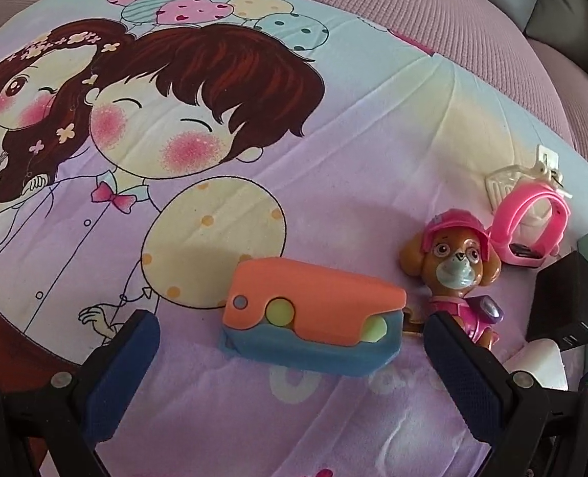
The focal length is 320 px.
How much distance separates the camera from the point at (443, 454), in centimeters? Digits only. 11.1
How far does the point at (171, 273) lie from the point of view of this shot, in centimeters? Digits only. 12.6
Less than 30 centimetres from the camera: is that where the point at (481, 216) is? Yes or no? yes
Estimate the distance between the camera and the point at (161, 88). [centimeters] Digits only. 15.7
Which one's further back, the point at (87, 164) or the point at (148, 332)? point at (87, 164)
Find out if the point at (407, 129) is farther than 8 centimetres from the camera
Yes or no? yes
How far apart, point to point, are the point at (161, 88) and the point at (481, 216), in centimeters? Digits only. 20.6
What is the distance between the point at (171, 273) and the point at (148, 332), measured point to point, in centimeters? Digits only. 3.2
